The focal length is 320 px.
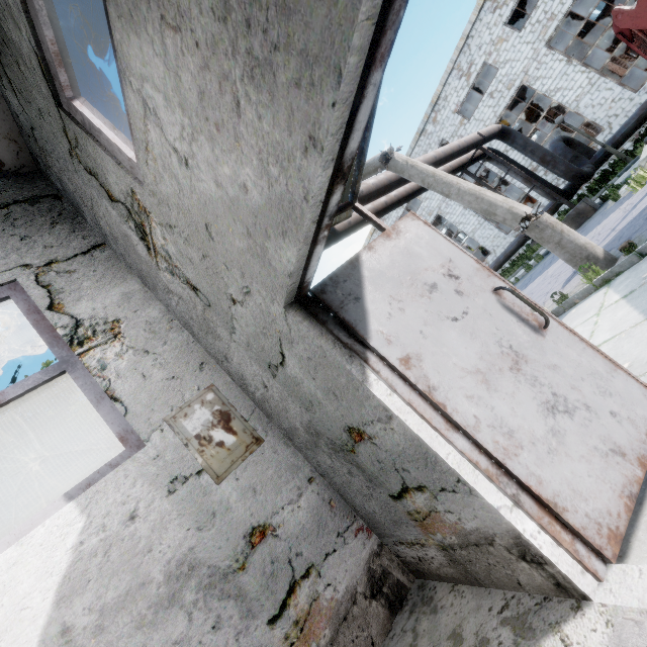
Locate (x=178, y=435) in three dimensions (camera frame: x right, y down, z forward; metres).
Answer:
(-1.41, 1.08, 3.13)

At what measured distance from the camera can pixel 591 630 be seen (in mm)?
1483

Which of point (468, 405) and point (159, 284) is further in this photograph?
point (159, 284)

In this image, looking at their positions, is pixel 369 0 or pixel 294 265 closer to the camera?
pixel 369 0

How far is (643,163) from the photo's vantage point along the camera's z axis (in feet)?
28.5

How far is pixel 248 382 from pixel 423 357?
1921mm

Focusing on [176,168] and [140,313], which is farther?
[140,313]

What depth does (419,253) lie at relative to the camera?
7.95 ft

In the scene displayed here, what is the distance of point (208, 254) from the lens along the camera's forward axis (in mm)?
2398

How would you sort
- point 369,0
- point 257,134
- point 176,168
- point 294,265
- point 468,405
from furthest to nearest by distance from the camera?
point 176,168 > point 468,405 > point 294,265 > point 257,134 > point 369,0

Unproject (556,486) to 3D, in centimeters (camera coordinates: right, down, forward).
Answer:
(127, 89, 176)

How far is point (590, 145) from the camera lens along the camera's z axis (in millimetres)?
17844

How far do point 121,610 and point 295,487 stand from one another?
1.53 metres

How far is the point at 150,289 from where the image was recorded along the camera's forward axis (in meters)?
3.93

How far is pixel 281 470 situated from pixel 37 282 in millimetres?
3442

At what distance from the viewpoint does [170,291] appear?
345 centimetres

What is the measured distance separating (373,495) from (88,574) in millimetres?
2258

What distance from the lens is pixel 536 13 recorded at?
16703mm

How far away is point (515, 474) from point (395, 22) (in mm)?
2093

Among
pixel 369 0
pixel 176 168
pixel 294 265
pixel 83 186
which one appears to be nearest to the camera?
pixel 369 0

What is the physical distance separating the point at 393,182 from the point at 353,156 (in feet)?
27.7

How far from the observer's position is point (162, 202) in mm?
2475

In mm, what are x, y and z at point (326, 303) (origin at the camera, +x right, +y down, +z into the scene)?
(16, -128, 2102)
